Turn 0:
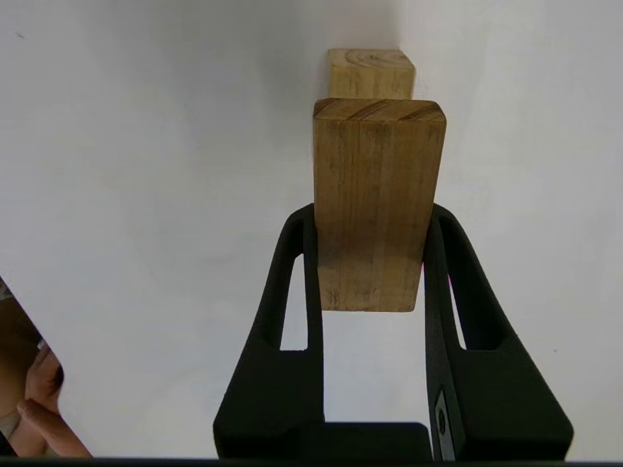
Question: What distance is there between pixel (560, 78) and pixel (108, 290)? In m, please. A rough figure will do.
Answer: roughly 0.26 m

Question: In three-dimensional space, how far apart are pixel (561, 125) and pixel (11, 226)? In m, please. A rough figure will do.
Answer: roughly 0.28 m

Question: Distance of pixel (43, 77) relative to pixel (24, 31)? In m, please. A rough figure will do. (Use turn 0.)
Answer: roughly 0.02 m

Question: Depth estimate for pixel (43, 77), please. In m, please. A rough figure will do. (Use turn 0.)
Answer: roughly 0.18 m

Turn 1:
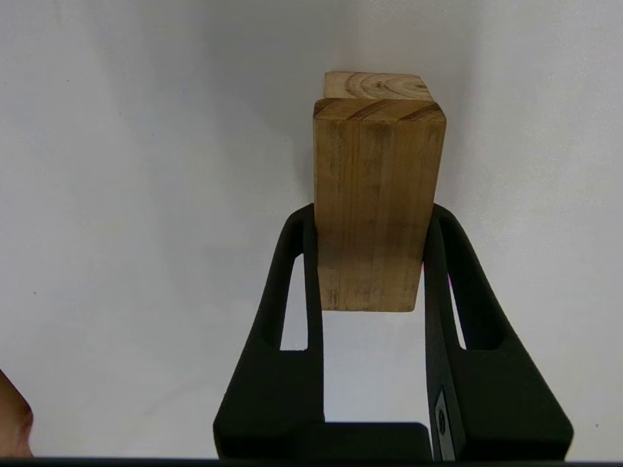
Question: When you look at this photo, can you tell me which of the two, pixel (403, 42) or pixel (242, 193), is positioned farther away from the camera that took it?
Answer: pixel (242, 193)

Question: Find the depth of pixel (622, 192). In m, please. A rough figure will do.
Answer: roughly 0.18 m

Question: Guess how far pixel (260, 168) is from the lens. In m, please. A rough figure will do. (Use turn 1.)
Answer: roughly 0.17 m

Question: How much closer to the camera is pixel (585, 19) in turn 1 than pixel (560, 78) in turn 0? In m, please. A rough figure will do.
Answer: 0.05 m

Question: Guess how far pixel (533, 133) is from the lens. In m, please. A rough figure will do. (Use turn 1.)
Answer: roughly 0.16 m

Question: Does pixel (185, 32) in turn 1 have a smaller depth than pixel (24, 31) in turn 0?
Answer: yes

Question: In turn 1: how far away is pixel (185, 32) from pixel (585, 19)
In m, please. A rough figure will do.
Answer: roughly 0.14 m

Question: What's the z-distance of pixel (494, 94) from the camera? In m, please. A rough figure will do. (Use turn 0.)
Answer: roughly 0.19 m

